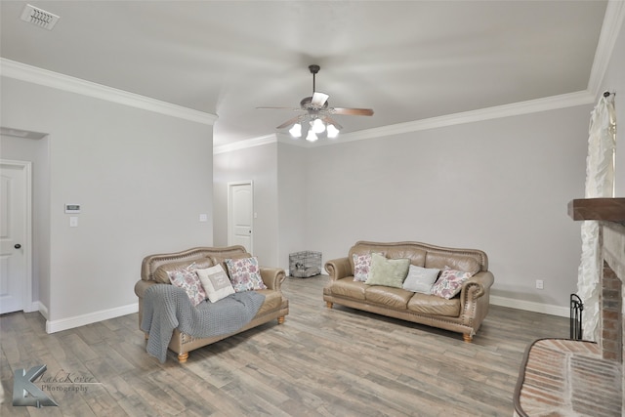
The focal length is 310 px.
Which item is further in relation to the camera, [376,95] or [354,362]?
[376,95]

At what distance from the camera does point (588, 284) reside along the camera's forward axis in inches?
108

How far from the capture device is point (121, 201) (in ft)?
13.1

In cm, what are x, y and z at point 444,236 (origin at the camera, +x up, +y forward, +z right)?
(-46, 496, 214)

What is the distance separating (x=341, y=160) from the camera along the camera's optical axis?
6.22m

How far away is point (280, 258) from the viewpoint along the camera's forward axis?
617 centimetres

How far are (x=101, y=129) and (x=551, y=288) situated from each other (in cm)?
619

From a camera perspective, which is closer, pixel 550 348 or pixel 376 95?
pixel 550 348

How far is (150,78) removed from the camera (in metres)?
3.53

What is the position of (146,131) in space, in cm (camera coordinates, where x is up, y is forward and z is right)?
(107, 424, -229)

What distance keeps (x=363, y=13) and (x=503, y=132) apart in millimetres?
3185

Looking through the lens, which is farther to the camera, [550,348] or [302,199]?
[302,199]

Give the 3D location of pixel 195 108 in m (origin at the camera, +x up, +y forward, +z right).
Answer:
(1.49, 4.60, -1.75)

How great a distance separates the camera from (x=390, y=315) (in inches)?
148

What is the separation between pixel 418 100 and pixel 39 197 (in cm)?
507

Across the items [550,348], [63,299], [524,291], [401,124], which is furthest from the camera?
[401,124]

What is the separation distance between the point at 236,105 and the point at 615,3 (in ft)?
13.0

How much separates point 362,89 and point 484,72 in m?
1.34

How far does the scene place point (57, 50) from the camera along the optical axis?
2.92 meters

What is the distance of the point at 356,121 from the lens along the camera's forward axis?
521cm

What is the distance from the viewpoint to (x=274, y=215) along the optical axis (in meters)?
6.21

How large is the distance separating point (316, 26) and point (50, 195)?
3406 millimetres

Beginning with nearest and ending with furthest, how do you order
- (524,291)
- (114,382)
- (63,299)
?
(114,382), (63,299), (524,291)
